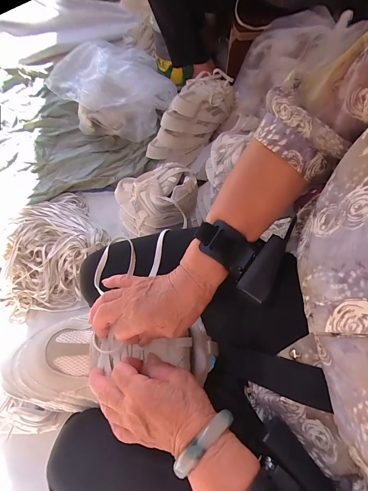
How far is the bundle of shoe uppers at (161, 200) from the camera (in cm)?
61.6
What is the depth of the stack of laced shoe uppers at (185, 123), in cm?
84.2
